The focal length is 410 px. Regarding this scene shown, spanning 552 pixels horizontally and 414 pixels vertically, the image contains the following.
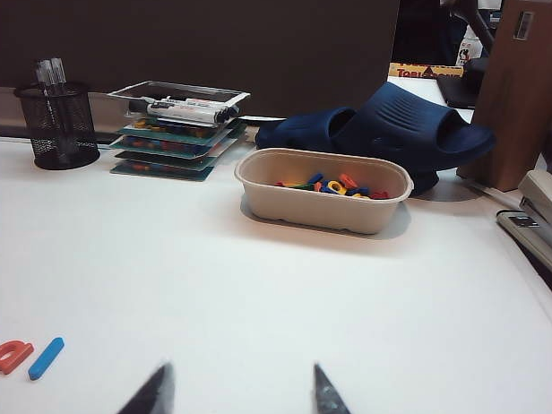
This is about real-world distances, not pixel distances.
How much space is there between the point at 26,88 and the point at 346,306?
1.659 ft

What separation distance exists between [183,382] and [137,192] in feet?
0.95

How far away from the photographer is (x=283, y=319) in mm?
319

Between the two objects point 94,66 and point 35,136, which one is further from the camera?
point 94,66

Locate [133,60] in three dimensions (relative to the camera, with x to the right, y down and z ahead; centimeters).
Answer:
(-24.2, -24.8, 69.5)

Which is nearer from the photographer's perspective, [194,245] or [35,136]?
[194,245]

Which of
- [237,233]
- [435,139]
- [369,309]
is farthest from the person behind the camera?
[435,139]

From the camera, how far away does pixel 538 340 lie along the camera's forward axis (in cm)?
30.6

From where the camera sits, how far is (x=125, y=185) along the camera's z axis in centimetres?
51.8

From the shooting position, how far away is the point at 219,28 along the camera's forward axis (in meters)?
0.66

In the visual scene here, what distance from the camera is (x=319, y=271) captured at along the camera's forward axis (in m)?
0.37

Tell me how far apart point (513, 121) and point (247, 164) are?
1.054 ft

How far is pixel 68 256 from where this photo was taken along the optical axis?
38.3 centimetres

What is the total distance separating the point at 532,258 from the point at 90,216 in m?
0.46

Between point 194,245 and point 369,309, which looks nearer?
point 369,309

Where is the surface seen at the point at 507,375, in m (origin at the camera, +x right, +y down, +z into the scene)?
(0.158, 0.115, 0.278)

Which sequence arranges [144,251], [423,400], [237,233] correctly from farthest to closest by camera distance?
[237,233] > [144,251] > [423,400]

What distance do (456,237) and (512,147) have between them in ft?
0.52

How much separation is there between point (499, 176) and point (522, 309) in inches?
9.19

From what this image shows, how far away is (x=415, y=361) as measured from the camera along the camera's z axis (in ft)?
0.94

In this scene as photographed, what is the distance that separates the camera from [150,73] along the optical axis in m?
0.70

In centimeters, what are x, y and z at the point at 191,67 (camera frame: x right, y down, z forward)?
(-14.3, -23.6, 69.3)

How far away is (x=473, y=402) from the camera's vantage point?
0.847 ft
